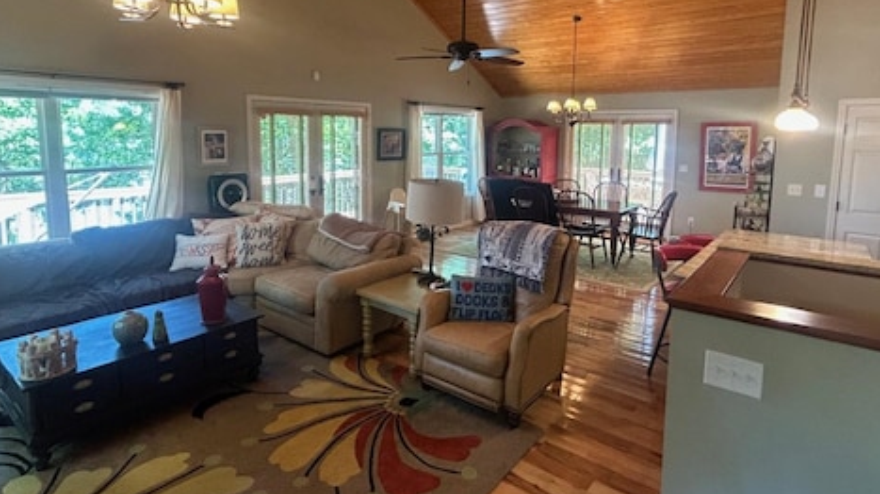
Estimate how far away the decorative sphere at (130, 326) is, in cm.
264.6
